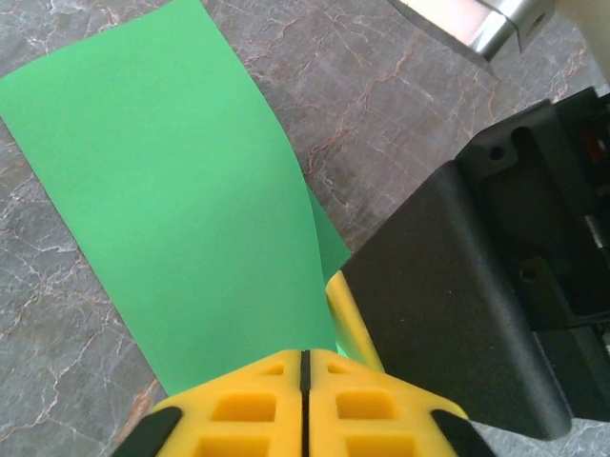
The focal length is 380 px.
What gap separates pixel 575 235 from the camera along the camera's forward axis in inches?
2.85

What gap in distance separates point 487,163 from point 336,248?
9.9 cm

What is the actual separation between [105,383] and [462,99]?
21.7 cm

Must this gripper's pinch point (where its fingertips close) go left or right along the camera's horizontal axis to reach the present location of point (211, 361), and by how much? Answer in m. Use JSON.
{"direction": "left", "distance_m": 0.037}

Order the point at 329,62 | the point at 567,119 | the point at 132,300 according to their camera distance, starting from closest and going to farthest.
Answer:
the point at 567,119 → the point at 132,300 → the point at 329,62

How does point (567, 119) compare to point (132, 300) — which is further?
point (132, 300)

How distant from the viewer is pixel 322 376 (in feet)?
0.246

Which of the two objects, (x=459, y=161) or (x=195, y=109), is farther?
(x=195, y=109)

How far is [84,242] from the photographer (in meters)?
0.147

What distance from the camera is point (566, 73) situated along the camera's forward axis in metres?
0.224

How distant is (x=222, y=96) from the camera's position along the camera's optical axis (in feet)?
0.569

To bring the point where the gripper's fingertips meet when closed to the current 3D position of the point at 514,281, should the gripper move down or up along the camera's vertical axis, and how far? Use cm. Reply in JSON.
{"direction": "up", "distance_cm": 2.4}

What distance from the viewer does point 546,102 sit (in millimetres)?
71

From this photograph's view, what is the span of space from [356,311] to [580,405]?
0.162 feet

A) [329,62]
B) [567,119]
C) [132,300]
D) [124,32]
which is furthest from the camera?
[329,62]

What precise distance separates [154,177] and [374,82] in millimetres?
119

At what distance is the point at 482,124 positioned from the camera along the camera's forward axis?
7.99 inches

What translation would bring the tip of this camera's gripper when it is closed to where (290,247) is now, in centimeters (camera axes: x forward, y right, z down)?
(7.3, -0.6, -2.7)

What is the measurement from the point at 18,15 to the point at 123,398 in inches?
6.55

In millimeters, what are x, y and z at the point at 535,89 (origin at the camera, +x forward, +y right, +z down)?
(216, 137, -81)

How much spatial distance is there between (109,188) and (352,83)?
0.125 meters

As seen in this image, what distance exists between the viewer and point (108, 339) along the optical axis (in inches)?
5.65

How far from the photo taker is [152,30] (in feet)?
0.564

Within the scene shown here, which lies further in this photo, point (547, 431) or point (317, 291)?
point (317, 291)

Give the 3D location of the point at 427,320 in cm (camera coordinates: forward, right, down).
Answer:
(8.4, 2.9, 2.1)

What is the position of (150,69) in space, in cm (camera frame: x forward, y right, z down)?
(16.8, -6.8, -7.2)

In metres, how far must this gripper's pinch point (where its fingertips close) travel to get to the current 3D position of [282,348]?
0.066
